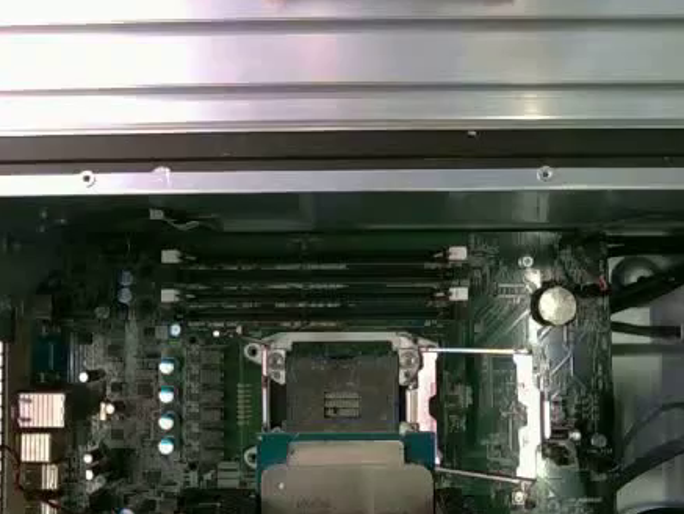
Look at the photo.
Question: is the surface at (44, 185) more distant from the lens than the cpu cover @ (487, 395)
A) No
B) Yes
Answer: A

Question: I want to know how far the surface at (590, 166) is from the camera.
A) 19 cm
B) 9 cm
Answer: A

Question: From this vantage point, how far off is the surface at (489, 166)?
A) 9 cm
B) 19 cm
C) 40 cm
Answer: B

Question: hey which is further back, the surface at (86, 165) or the surface at (146, 350)
A) the surface at (146, 350)
B) the surface at (86, 165)
Answer: A

Question: I'd like to know the distance between the cpu cover @ (487, 395) and the surface at (146, 350).
A) 38 cm
B) 18 cm
Answer: B

Question: Work out how far the surface at (564, 300) is from the camera's viewpoint.
A) 18 cm
B) 6 cm
C) 10 cm
D) 33 cm
Answer: D

Question: What distance separates the surface at (28, 166) from the camera?
A) 47 cm
B) 18 cm
C) 76 cm
D) 30 cm
Answer: B

